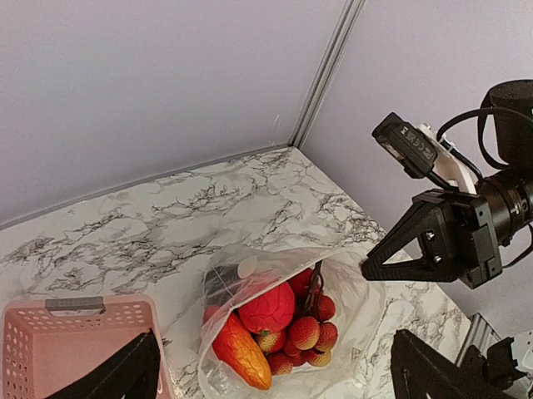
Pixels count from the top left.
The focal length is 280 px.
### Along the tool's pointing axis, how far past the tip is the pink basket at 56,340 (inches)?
I'd say 4.6 inches.

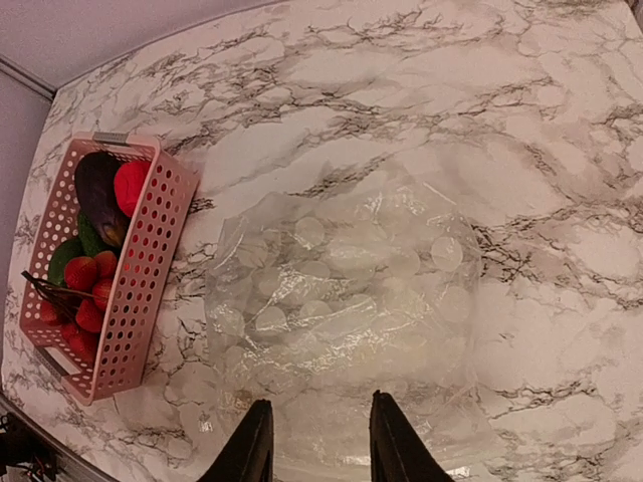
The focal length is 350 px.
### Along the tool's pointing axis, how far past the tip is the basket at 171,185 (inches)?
I'd say 10.8 inches.

